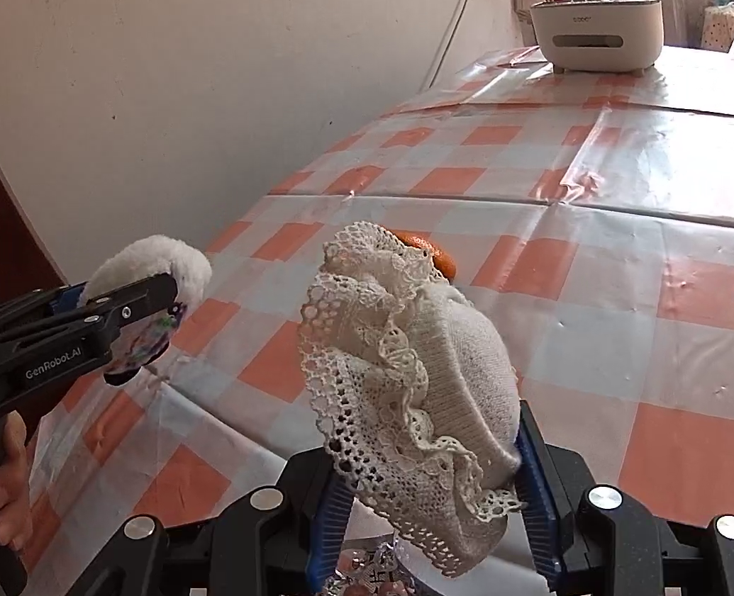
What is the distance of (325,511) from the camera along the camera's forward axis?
80 mm

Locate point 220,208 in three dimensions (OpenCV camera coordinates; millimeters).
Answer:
(-242, -144, 675)

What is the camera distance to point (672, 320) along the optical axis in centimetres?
18.4

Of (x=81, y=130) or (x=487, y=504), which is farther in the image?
(x=81, y=130)

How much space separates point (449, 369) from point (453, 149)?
0.40 m

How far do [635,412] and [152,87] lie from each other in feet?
2.25

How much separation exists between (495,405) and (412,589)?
9.4 centimetres

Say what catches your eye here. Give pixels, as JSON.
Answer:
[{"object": "lace frill", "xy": [417, 384]}]

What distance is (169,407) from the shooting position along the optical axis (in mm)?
274

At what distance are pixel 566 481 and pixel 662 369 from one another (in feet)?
0.43

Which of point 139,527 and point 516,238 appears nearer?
point 139,527

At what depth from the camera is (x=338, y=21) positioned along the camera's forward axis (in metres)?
0.75

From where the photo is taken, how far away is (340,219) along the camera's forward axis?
1.294 ft

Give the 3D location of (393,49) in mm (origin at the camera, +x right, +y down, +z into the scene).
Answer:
(43, -561, 875)

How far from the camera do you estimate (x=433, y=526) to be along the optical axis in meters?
0.08

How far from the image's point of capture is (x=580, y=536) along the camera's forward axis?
65mm

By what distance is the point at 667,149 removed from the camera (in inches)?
12.23

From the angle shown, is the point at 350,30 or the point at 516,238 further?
the point at 350,30
